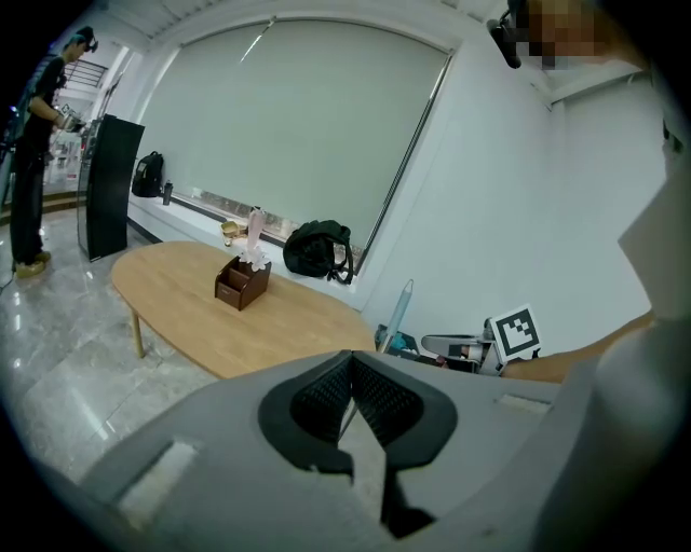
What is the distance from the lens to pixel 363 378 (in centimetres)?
9.1

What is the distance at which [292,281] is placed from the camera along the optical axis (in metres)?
0.691

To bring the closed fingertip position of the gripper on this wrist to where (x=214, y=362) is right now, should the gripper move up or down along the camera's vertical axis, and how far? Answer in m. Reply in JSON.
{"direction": "down", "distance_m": 0.133}

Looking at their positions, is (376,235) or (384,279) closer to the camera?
(384,279)

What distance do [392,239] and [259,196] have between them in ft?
3.217

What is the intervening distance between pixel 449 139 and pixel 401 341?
122.2 cm

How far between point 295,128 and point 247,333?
127.0 cm

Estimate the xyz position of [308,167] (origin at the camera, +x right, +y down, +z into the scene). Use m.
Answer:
(-0.260, -0.712, 0.976)

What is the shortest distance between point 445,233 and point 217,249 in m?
1.208

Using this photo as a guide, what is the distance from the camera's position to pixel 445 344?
234mm

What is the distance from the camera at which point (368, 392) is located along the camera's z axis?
8.6 centimetres

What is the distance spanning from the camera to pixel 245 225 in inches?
46.48

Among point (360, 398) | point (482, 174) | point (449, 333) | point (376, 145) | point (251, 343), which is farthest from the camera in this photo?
point (449, 333)

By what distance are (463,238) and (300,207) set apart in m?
1.072

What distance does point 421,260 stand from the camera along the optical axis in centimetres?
90.6

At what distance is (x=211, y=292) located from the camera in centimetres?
42.0

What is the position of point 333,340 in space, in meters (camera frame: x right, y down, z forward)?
(-0.042, 0.206, 0.476)

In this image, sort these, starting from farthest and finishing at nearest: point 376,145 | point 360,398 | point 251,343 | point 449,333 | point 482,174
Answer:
point 449,333, point 376,145, point 482,174, point 251,343, point 360,398

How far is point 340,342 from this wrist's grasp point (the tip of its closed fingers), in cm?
40.2

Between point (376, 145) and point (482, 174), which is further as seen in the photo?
point (376, 145)

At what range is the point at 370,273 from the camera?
3.117 feet

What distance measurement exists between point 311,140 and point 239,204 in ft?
2.358

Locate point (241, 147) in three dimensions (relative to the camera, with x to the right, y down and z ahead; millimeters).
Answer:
(-796, -953, 922)

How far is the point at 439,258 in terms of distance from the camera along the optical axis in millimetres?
893

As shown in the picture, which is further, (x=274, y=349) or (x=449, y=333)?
(x=449, y=333)

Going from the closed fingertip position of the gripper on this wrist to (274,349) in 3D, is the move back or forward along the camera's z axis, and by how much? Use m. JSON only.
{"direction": "forward", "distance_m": 0.251}

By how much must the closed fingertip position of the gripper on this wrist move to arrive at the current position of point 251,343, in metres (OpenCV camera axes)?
(-0.241, 0.119, 0.236)
